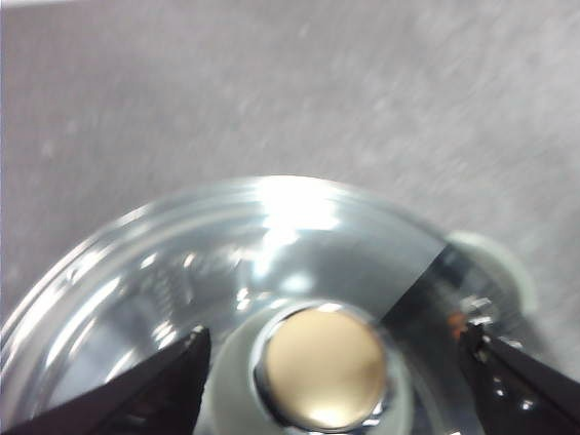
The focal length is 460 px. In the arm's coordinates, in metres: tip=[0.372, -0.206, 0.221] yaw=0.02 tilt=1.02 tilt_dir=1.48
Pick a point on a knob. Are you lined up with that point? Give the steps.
Knob: at (320, 384)
Where the gripper would land, going straight down: (327, 362)
Offset right in the picture ≈ -0.002 m
Offset up in the picture ≈ -0.007 m
Picture right, in the arm's axes = (cos(yaw), sin(yaw)) = (cos(0.02), sin(0.02)) = (1.000, 0.020)
Picture up, in the arm's axes = (-sin(yaw), cos(yaw)) = (-0.020, 1.000)
Move = offset right × picture right + offset up × picture up = -0.002 × (1.000, 0.020) + (-0.007) × (-0.020, 1.000) = (-0.002, -0.007) m
Goal = tip + move = (0.372, -0.206) + (-0.002, -0.007) = (0.370, -0.213) m
Length of the move = √((-0.002)² + (-0.007)²) = 0.007 m
Lined up (within 0.02 m)? 0.007 < 0.02, so yes
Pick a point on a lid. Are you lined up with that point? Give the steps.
Lid: at (206, 267)
Where the gripper would land, going straight down: (327, 362)
Offset right in the picture ≈ -0.052 m
Offset up in the picture ≈ 0.076 m
Picture right, in the arm's axes = (cos(yaw), sin(yaw)) = (cos(0.02), sin(0.02)) = (1.000, 0.020)
Picture up, in the arm's axes = (-sin(yaw), cos(yaw)) = (-0.020, 1.000)
Move = offset right × picture right + offset up × picture up = -0.052 × (1.000, 0.020) + 0.076 × (-0.020, 1.000) = (-0.054, 0.075) m
Goal = tip + move = (0.372, -0.206) + (-0.054, 0.075) = (0.318, -0.131) m
Length of the move = √((-0.054)² + 0.075²) = 0.092 m
Lined up (within 0.02 m)? 0.092 ≥ 0.02, so no
